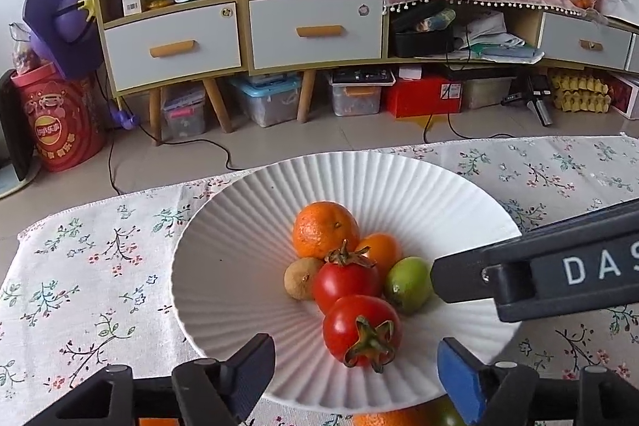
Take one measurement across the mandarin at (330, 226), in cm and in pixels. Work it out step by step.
Actual span ≈ 4.2 cm
Edge pixels: (291, 240), (355, 219)
Span in pixels = sqrt((355 - 291)^2 + (240 - 219)^2) = 67 px
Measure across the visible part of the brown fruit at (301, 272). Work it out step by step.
Actual span ≈ 2.5 cm
Edge pixels: (294, 299), (306, 258)
Span in pixels = sqrt((306 - 294)^2 + (299 - 258)^2) = 43 px
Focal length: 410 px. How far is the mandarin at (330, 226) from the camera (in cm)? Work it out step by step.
Depth = focal length * actual span / span in pixels = 410 * 4.2 / 67 = 25.7 cm
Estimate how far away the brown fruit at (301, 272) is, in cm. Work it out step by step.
Depth = focal length * actual span / span in pixels = 410 * 2.5 / 43 = 23.8 cm
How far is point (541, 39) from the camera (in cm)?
110.9
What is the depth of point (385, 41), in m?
1.044
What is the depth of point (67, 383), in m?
0.201
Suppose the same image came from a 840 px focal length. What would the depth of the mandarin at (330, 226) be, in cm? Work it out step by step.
Depth = focal length * actual span / span in pixels = 840 * 4.2 / 67 = 52.7 cm
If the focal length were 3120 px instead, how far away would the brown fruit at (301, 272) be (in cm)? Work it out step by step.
Depth = focal length * actual span / span in pixels = 3120 * 2.5 / 43 = 181.4 cm
